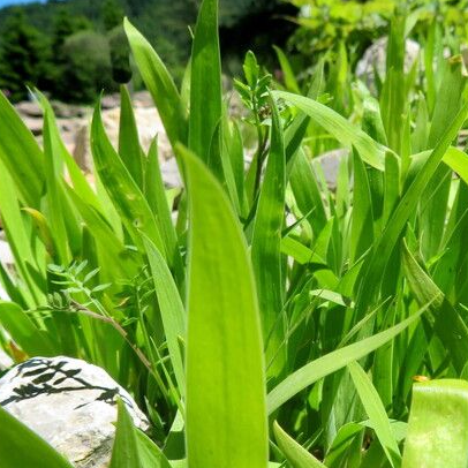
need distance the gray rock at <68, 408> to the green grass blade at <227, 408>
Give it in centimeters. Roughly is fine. 25
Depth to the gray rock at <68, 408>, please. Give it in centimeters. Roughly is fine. 73
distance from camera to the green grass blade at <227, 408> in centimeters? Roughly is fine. 51
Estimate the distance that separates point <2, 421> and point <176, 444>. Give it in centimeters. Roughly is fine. 18
